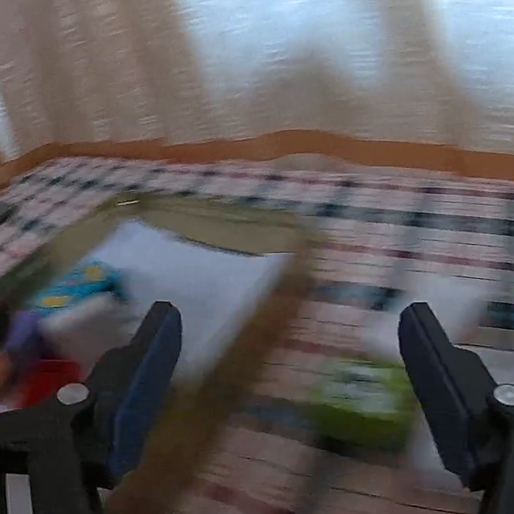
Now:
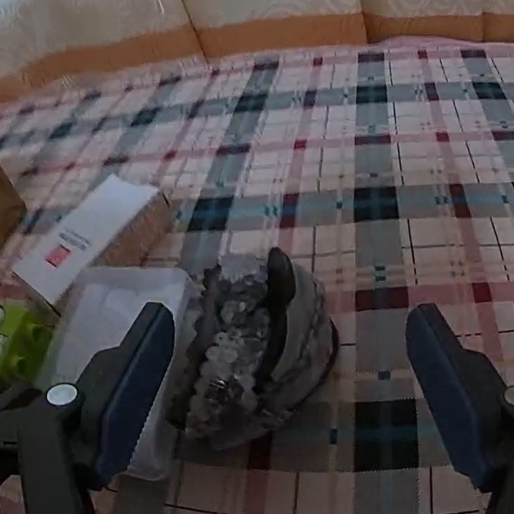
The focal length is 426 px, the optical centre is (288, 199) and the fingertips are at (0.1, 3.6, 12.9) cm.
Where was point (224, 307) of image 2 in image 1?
out of view
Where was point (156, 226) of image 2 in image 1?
[478, 319]
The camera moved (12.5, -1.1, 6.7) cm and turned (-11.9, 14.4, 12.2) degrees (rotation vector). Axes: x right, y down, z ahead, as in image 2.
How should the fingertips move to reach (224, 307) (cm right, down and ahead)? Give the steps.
Match in image 1: out of view, so can't triangulate
Estimated depth ≈ 14.0 cm
Right of the camera ≈ -2.2 cm
Down from the camera ≈ 3.7 cm
Offset = (right, down, depth) - fingertips = (-2.2, 3.7, 14.0) - (0.1, 3.6, 12.9) = (-2.3, 0.1, 1.1) cm
Between the fingers? maybe
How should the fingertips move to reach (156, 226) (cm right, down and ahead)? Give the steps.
Match in image 1: (478, 319)
Lens distortion: too large to triangulate
Estimated depth ≈ 20.0 cm
Right of the camera ≈ -6.4 cm
Down from the camera ≈ 1.4 cm
Offset = (right, down, depth) - fingertips = (-6.4, 1.4, 20.0) - (0.1, 3.6, 12.9) = (-6.5, -2.2, 7.1) cm
Between the fingers? no
